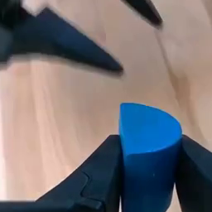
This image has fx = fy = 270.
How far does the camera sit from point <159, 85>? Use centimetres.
about 22.3 centimetres

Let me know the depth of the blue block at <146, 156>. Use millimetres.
about 85 millimetres

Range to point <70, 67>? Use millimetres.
about 275 millimetres

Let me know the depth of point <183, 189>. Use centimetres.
about 8.7 centimetres

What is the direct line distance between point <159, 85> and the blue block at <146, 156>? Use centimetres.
about 14.6 centimetres

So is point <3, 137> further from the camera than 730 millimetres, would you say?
no

